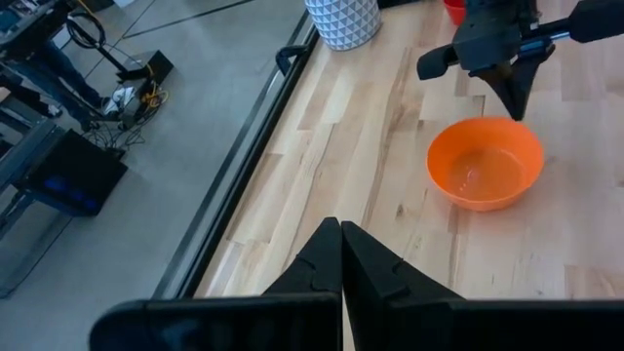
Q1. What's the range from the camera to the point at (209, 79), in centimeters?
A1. 302.8

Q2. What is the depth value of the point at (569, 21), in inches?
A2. 11.0

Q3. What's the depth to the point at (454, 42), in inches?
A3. 11.8

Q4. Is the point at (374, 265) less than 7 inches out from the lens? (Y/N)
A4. Y

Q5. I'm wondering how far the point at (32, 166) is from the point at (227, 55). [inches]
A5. 73.7

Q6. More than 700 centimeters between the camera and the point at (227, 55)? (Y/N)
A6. N

